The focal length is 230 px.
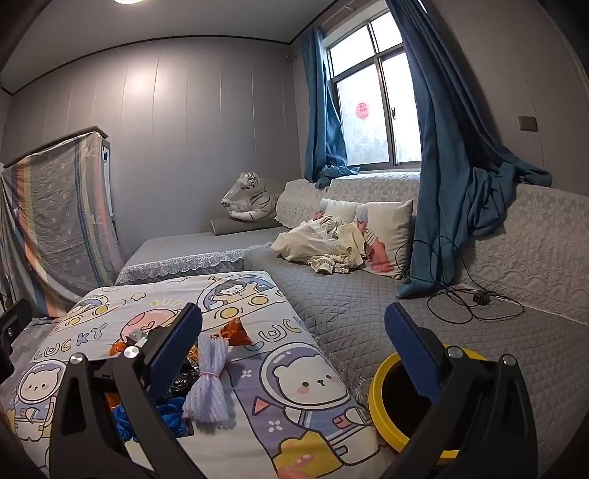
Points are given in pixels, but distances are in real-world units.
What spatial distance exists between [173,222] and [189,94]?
4.855 ft

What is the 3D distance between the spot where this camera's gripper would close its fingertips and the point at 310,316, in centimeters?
69.8

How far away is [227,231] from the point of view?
2.19 m

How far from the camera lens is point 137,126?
1790 millimetres

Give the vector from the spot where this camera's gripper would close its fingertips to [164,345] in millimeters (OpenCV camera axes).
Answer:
(-56, 8, -53)

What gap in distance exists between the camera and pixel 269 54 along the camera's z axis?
225.8 cm

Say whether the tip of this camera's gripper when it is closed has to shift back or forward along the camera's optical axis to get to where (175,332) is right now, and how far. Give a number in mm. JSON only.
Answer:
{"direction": "back", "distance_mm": 44}

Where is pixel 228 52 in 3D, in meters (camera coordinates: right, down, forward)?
(-0.829, -2.338, 2.022)

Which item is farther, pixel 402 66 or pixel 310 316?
pixel 402 66

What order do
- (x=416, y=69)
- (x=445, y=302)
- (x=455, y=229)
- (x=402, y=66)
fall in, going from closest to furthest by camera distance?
(x=445, y=302), (x=455, y=229), (x=416, y=69), (x=402, y=66)

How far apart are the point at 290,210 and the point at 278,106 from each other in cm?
140.9

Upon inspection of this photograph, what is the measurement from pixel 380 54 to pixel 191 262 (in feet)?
7.57

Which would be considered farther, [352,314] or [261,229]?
[261,229]

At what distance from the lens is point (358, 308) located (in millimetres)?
737

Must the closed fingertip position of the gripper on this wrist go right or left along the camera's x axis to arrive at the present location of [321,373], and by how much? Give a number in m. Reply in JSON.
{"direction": "right", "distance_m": 0.043}

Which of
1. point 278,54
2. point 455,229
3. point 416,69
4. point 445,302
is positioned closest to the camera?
point 445,302

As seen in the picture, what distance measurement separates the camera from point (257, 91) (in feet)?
7.63

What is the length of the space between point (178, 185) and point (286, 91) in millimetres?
1791

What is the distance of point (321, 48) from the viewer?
1.71 m

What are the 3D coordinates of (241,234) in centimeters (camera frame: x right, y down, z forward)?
(-50.5, -4.5, 212.1)

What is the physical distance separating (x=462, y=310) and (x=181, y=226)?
2.50 meters

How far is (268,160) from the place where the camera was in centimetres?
256.7

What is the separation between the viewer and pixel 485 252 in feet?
2.26

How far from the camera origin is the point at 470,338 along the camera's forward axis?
45.9 centimetres

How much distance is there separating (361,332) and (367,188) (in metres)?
1.05

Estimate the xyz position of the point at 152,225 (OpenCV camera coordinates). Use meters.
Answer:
(-1.533, -0.155, 2.103)

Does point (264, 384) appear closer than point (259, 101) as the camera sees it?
Yes
